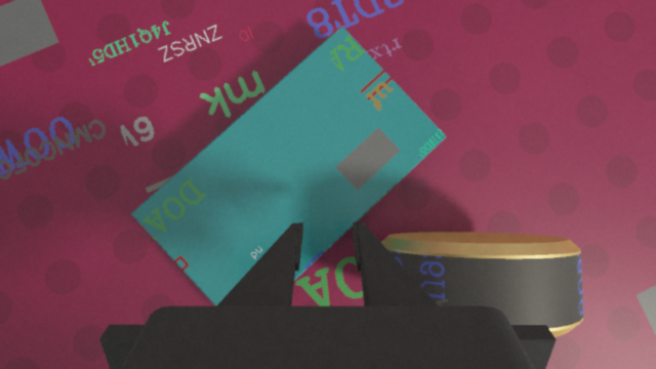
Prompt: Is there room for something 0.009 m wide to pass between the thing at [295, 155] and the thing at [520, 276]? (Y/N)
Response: Y

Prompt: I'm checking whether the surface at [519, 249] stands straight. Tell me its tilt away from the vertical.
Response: 45°

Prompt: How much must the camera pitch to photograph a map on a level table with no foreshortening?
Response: 4°

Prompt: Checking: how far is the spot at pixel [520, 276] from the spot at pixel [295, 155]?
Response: 0.115 m

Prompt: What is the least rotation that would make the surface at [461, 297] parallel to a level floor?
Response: 25°

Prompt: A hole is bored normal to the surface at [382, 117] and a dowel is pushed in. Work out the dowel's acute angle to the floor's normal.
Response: 0°

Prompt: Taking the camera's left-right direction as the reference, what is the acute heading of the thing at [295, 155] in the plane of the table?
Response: 43°

